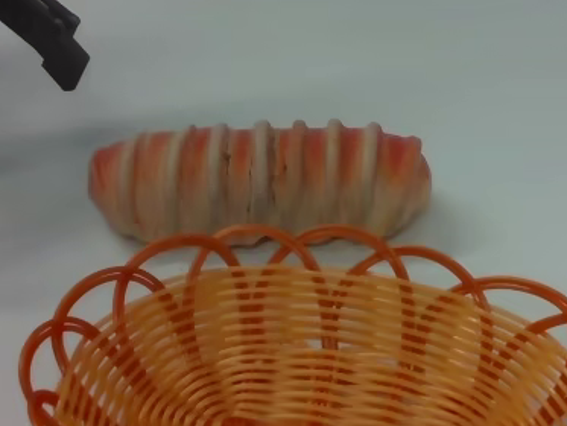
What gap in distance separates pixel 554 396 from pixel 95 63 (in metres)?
0.39

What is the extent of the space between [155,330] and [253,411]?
4.0 cm

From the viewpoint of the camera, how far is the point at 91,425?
0.884 feet

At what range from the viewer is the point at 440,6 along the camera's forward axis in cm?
64.5

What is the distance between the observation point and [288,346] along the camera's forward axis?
1.009 feet

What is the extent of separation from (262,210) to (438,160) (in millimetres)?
116

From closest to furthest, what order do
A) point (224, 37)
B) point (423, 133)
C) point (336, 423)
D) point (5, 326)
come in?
1. point (336, 423)
2. point (5, 326)
3. point (423, 133)
4. point (224, 37)

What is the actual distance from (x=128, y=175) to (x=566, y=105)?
0.832 feet

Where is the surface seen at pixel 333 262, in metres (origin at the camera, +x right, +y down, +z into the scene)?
(0.021, 0.021, 0.383)

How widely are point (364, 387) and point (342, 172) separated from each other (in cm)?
11.1

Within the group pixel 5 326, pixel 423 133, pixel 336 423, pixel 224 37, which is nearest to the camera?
pixel 336 423

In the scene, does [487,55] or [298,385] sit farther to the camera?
[487,55]

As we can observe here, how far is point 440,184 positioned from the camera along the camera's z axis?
17.12 inches

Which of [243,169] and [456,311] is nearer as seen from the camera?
[456,311]

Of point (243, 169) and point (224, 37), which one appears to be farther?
point (224, 37)

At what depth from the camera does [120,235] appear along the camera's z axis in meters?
0.41

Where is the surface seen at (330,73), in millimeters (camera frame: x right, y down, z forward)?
(28, -84, 551)

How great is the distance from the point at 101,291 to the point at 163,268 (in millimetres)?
27

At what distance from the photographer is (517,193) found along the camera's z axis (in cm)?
42.5

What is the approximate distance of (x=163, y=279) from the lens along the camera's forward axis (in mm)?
377

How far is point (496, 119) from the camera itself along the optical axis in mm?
491

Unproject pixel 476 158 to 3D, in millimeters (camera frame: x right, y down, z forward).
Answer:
(97, -27, 455)

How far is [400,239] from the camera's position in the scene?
0.40 m
